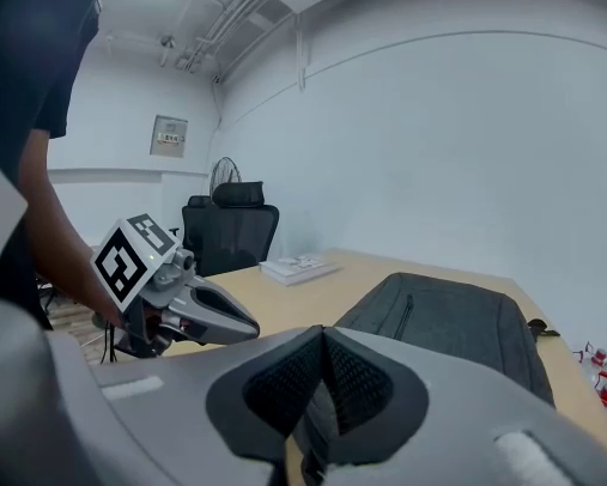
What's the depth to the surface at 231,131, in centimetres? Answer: 199.0 cm.
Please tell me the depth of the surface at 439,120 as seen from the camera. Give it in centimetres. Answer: 61.6 cm.
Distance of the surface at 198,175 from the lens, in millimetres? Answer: 2321 mm.
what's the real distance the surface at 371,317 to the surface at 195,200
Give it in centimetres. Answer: 262.1 cm.
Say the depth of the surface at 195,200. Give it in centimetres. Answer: 225.9 cm.
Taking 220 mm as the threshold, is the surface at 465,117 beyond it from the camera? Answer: Yes.
